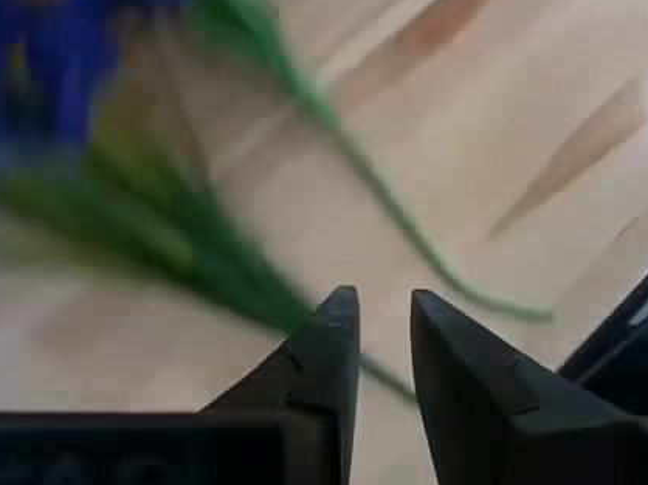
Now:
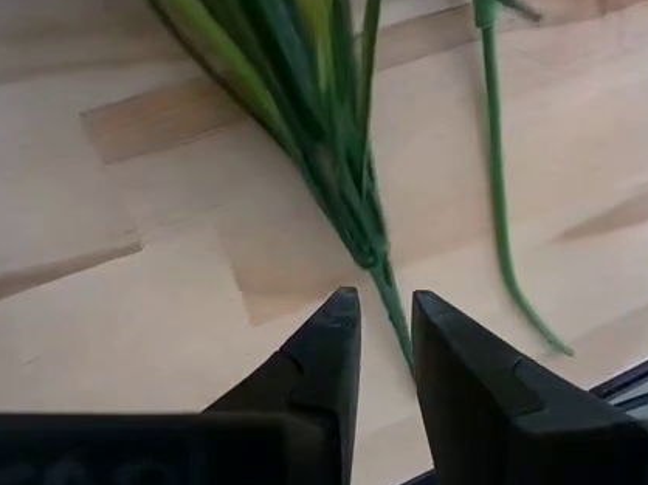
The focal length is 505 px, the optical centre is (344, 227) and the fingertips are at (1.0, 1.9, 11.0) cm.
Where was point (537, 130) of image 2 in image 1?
[422, 165]
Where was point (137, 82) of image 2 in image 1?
[59, 291]
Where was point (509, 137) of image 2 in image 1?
[398, 181]
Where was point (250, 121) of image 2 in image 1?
[159, 279]
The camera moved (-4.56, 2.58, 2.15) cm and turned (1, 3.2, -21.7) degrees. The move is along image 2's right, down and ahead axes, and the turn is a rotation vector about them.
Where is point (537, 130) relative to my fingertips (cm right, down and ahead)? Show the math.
Match in image 1: (422, 165)
Lens distortion: small
Corrected for the turn = (422, 165) rotated by (-1, -3.2, 21.7) degrees = (409, 202)
Shift in x = 409 - 537 = -128 px
Pixels from centre = 409 - 344 = 65 px
Depth = (focal length * move right - pixels from centre * move ahead) / shift = (505 * (-4.56) - 65 * 2.15) / (-128) = (-2302.8 - 139.75) / (-128) = -2442.55 / (-128) = 19.1 cm
Right of the camera = (x - centre x) * depth / focal length = (537 - 344) * 19.1 / 505 = 7.3 cm
Down from the camera = (y - centre y) * depth / focal length = (130 - 227) * 19.1 / 505 = -3.7 cm
From the fingertips = (right, down, depth) - fingertips = (7.3, -3.7, 19.1) - (1.0, 1.9, 11.0) = (6.3, -5.6, 8.1) cm
Would closing now pinch that exact spot? no
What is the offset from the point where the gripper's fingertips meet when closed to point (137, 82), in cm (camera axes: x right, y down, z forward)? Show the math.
Match in image 1: (59, 291)
Lens distortion: small
Corrected for the turn = (59, 291) rotated by (-1, -3.2, 21.7) degrees = (16, 183)
Shift in x = 16 - 137 = -121 px
Pixels from centre = 16 - 344 = -328 px
Depth = (focal length * move right - pixels from centre * move ahead) / shift = (505 * (-4.56) - (-328) * 2.15) / (-121) = (-2302.8 - (-705.2)) / (-121) = -1597.6 / (-121) = 13.2 cm
Right of the camera = (x - centre x) * depth / focal length = (137 - 344) * 13.2 / 505 = -5.4 cm
Down from the camera = (y - centre y) * depth / focal length = (82 - 227) * 13.2 / 505 = -3.8 cm
From the fingertips = (right, down, depth) - fingertips = (-5.4, -3.8, 13.2) - (1.0, 1.9, 11.0) = (-6.4, -5.7, 2.2) cm
Would closing now pinch that exact spot? no
